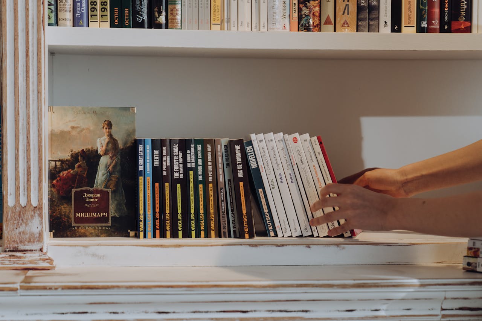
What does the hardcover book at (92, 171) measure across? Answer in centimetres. 14.3 cm
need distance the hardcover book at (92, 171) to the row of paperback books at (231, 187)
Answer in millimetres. 228 mm
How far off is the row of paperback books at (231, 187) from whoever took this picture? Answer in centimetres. 108.5 cm
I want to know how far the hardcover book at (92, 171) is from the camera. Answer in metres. 1.070 m
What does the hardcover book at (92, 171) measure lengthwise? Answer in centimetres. 21.1 cm
